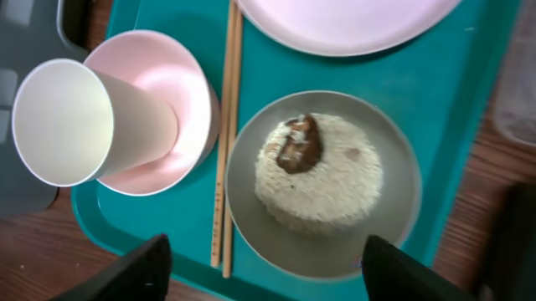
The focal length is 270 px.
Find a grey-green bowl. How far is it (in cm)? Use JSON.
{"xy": [394, 226], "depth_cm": 17.4}
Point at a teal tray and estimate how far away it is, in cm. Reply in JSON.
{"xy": [469, 99], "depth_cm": 18.6}
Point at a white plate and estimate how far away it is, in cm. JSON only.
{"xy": [352, 20], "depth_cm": 20.0}
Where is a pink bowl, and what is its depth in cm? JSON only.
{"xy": [181, 84], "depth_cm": 22.9}
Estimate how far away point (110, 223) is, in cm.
25.5
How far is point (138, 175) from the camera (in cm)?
21.8
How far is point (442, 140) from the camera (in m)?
0.194
